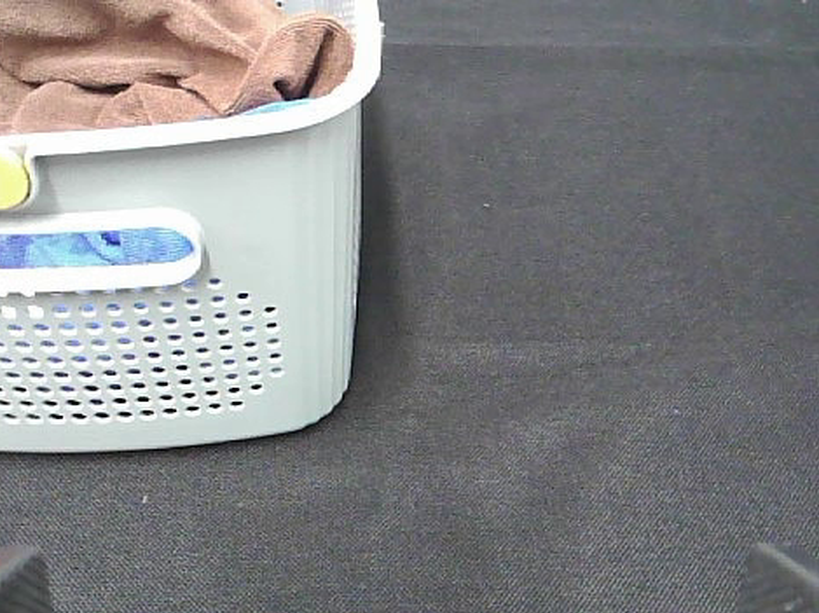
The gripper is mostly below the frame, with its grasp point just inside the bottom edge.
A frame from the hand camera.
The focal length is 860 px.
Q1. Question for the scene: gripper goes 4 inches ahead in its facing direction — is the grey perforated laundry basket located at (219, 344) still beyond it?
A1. Yes.

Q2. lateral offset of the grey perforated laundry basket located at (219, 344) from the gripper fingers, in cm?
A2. left by 7.4

